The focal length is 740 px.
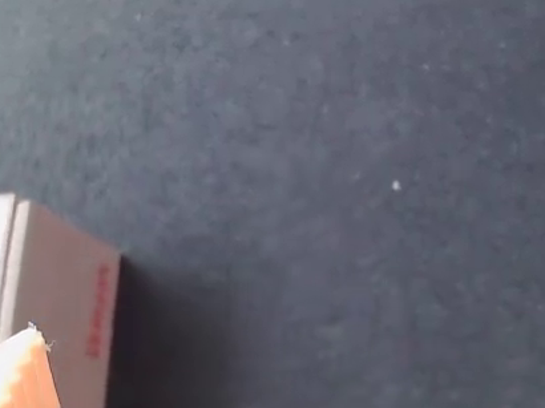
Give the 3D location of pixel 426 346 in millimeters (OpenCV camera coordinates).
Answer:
(65, 60, 303)

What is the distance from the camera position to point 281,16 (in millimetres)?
372

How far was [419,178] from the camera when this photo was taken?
32.7 cm

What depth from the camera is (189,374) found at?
32.5 centimetres

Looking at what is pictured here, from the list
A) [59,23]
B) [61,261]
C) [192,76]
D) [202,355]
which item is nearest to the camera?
[61,261]

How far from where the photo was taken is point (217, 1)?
1.261ft

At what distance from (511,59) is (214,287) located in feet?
0.587

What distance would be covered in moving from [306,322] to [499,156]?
115 mm

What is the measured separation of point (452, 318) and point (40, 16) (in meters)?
0.298

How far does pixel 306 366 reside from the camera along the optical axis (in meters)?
0.313

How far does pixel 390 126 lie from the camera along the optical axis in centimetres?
33.8

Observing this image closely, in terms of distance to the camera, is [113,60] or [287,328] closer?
[287,328]

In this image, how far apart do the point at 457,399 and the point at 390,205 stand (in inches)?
3.62

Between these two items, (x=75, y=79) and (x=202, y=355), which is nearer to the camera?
(x=202, y=355)

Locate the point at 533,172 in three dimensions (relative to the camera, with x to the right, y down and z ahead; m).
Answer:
(0.117, -0.015, 0.314)

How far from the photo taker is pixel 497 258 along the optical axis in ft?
1.007

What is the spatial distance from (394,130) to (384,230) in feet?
0.159

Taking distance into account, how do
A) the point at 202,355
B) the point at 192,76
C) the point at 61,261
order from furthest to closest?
the point at 192,76 → the point at 202,355 → the point at 61,261

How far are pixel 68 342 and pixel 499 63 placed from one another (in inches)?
9.35

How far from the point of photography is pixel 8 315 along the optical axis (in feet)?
0.845

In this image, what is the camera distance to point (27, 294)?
0.271 m

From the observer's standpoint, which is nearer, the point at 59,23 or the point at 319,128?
the point at 319,128

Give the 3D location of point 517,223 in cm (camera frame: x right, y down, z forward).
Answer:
(10.8, 0.8, 30.9)
